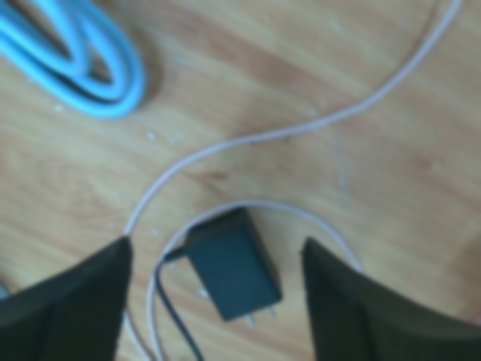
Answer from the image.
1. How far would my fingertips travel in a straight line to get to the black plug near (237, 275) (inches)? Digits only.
2.2
